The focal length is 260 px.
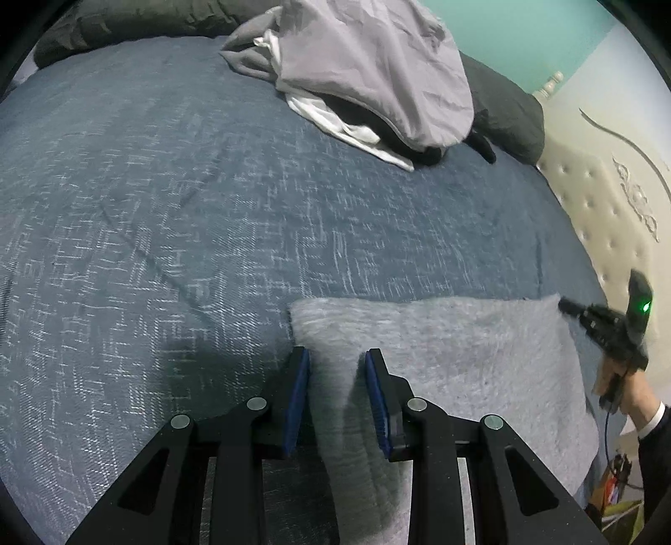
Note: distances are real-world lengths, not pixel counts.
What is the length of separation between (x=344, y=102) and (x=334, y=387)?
274mm

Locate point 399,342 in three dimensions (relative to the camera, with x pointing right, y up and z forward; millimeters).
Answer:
(37, -33, 145)

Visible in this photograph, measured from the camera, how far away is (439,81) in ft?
0.939

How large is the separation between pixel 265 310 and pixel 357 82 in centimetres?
24.1

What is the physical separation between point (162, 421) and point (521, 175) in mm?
1045

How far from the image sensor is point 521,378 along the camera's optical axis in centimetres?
19.3

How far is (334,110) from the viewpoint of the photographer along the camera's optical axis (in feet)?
0.790

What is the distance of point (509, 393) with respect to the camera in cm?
17.6

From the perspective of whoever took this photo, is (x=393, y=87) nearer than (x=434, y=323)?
No

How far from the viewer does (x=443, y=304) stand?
0.577 feet

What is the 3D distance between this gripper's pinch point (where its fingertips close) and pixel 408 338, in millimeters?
47

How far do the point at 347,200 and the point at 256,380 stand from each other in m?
0.154

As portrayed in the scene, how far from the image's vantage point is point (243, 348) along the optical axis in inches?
4.72

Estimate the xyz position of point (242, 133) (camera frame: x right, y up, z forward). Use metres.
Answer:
(-0.085, 0.136, 0.193)

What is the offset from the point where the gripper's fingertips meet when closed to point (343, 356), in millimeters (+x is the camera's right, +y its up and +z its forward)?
(4, -1, -4)

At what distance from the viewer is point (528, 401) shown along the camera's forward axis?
186mm

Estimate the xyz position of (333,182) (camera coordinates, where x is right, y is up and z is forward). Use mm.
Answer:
(-3, 88, 209)

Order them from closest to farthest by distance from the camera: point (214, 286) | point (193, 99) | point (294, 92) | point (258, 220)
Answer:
1. point (214, 286)
2. point (258, 220)
3. point (193, 99)
4. point (294, 92)

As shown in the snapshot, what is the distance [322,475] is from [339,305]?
93 mm

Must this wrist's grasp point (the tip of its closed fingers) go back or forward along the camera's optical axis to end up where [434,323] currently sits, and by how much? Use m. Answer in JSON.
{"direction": "forward", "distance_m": 0.032}

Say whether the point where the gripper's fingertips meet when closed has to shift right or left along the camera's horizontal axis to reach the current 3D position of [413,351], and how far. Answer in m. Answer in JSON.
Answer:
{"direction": "right", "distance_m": 0.046}

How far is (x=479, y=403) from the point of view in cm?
15.6

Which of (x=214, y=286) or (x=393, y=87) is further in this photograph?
(x=393, y=87)

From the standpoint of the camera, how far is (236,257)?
0.465 ft

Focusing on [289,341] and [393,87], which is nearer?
[289,341]

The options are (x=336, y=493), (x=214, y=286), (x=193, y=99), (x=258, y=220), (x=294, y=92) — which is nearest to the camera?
(x=336, y=493)

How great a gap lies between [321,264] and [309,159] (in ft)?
0.361
